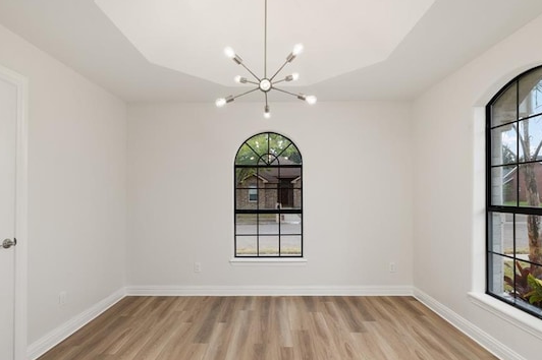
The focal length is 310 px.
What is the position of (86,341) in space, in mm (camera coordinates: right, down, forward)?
(-1692, 1478, 2756)

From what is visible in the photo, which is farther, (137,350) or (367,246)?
(367,246)

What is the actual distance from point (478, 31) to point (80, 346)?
13.7ft

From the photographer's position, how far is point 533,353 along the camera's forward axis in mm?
2199

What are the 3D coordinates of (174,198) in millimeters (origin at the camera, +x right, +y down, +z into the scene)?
(-1293, 258, 4143)

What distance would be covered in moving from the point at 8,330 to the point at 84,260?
3.27 ft

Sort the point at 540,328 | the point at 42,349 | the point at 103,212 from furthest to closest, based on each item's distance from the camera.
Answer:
the point at 103,212, the point at 42,349, the point at 540,328

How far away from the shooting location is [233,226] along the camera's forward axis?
4173 mm

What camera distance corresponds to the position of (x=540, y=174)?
7.86ft

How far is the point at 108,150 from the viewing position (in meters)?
3.74

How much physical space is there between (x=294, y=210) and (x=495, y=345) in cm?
249

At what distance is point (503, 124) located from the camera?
9.16 ft

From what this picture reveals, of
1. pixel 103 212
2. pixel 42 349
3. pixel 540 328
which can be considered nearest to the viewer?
pixel 540 328

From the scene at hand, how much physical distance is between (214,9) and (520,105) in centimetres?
257

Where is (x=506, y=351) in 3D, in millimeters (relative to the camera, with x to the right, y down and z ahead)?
(1866, 1361, 2417)

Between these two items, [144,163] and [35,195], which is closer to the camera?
[35,195]

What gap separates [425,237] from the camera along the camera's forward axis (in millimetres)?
3803

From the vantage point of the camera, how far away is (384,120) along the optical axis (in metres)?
4.21

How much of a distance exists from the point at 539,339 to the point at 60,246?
13.0 ft

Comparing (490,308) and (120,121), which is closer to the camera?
(490,308)

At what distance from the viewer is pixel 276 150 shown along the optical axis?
14.1ft

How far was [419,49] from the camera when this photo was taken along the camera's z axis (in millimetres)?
2739

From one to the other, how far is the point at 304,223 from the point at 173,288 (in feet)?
6.38
